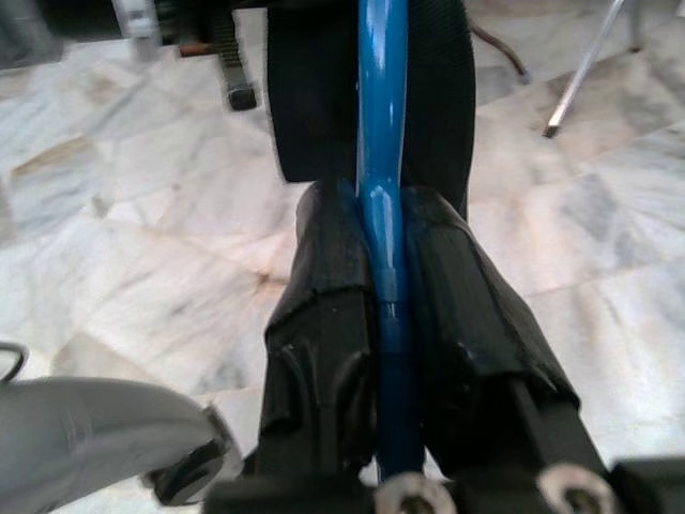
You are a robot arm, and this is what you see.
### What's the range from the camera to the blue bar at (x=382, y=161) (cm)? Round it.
about 8 cm

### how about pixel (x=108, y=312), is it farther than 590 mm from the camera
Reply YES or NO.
YES

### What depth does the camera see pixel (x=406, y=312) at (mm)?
about 72 mm

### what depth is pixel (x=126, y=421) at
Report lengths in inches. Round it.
about 13 in

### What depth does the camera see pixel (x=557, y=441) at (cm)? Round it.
about 7 cm

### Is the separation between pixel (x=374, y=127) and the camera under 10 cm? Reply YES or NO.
YES

